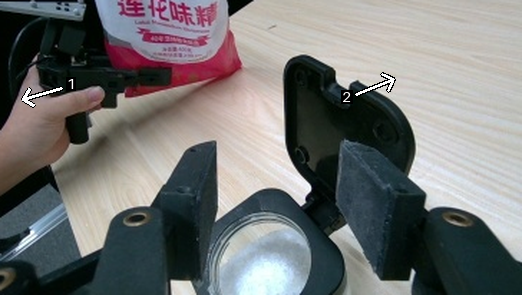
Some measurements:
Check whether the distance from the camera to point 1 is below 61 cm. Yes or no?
yes

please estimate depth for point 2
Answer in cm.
33.9

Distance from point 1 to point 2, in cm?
39.2

